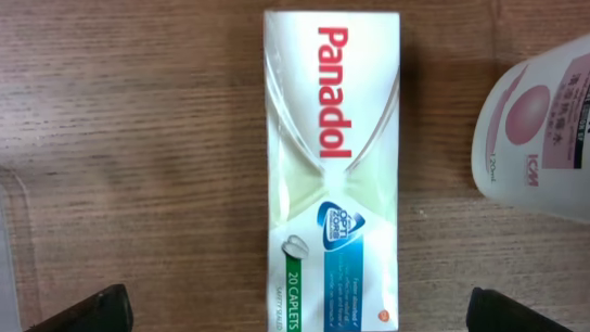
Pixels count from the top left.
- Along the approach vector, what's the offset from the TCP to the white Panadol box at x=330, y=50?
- 6.5 cm
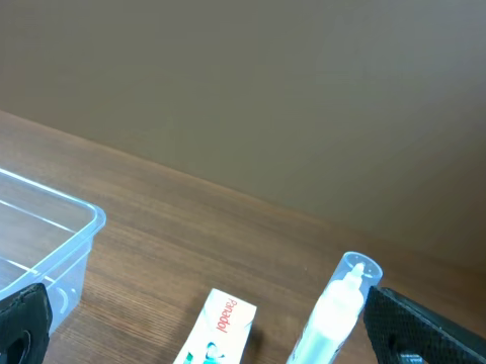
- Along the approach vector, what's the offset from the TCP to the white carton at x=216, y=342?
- 12.8 cm
